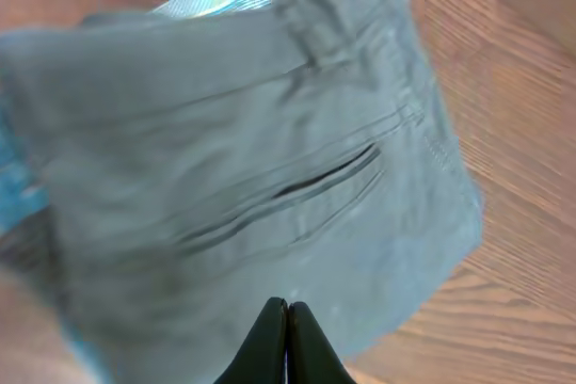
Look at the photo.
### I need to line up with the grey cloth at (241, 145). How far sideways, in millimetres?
37 to the left

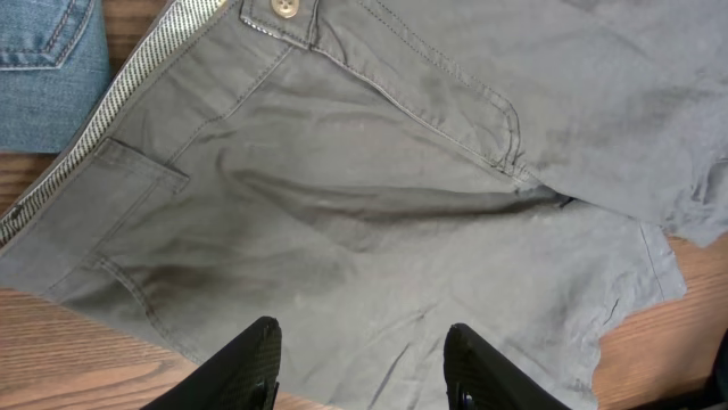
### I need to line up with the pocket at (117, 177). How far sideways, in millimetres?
142 to the left

